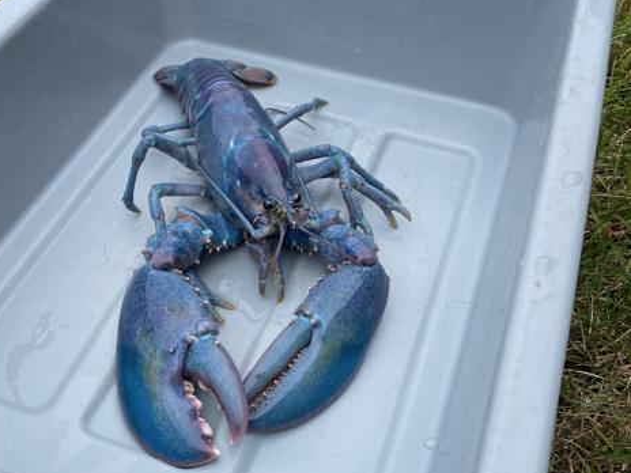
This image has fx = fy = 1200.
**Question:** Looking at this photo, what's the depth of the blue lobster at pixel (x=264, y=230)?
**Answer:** around 95.6 cm

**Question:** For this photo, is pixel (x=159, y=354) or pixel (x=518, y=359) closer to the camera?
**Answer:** pixel (x=518, y=359)

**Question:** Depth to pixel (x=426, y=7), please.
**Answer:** around 107.7 cm

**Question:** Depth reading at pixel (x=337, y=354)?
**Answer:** around 89.2 cm

